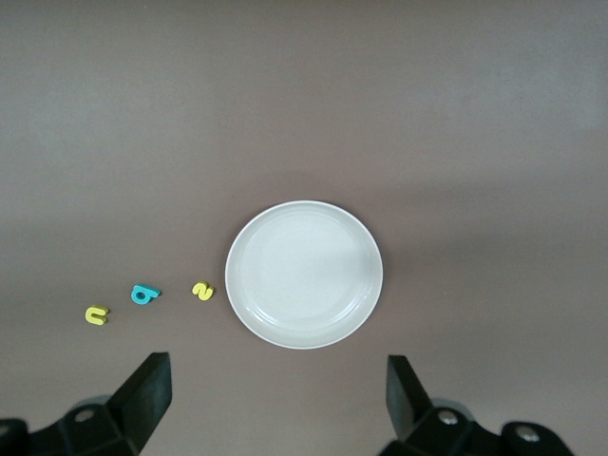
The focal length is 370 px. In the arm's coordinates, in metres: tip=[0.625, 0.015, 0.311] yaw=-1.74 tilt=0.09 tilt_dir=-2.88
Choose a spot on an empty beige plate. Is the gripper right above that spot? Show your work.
Empty beige plate: pixel (304, 274)
Going straight down, the gripper lands at: (285, 228)
Offset right in the image ≈ 0.023 m
Offset up in the image ≈ -0.062 m
Image right, in the arm's axes = (cos(yaw), sin(yaw)) = (cos(-1.74), sin(-1.74)) = (-0.168, -0.986)
Image up, in the arm's axes = (-sin(yaw), cos(yaw)) = (0.986, -0.168)
Move = offset right × image right + offset up × image up = 0.023 × (-0.168, -0.986) + (-0.062) × (0.986, -0.168) = (-0.065, -0.012) m
Target = tip + move = (0.625, 0.015) + (-0.065, -0.012) = (0.560, 0.003) m
Length of the move = √((-0.065)² + (-0.012)²) = 0.066 m
Lined up (within 0.02 m)? 0.066 ≥ 0.02, so no
